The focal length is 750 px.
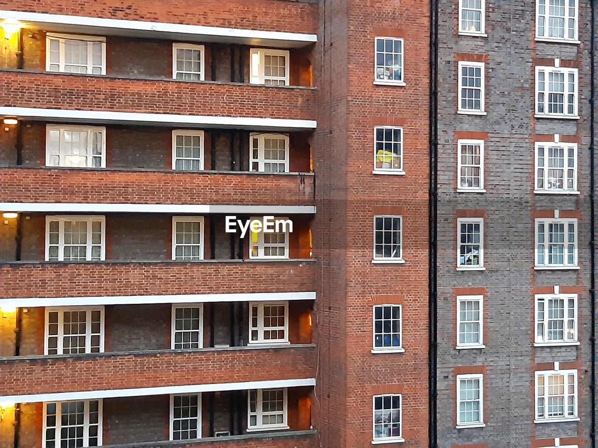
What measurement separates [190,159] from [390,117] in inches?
213

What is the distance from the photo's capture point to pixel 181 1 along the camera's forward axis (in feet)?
62.6

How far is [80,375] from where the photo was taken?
710 inches

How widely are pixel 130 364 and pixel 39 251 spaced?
3706mm

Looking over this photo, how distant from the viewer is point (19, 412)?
18.4 m

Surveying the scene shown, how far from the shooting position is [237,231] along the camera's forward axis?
792 inches

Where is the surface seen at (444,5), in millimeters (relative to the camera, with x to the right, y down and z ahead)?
(3830, -5729, 19547)

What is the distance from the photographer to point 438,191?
63.8 feet

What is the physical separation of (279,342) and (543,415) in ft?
24.4

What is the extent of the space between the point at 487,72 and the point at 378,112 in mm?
3366

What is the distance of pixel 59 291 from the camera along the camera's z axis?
59.2 ft

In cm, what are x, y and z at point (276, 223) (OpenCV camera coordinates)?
(-60, -1, 1988)

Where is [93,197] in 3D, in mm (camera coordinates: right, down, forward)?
(-5083, -664, 18406)

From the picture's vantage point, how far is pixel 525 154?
20188 mm

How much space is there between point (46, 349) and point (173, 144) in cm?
617

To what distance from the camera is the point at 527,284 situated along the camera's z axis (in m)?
20.1

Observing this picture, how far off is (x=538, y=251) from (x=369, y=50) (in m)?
7.18

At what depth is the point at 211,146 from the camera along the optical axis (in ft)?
65.8
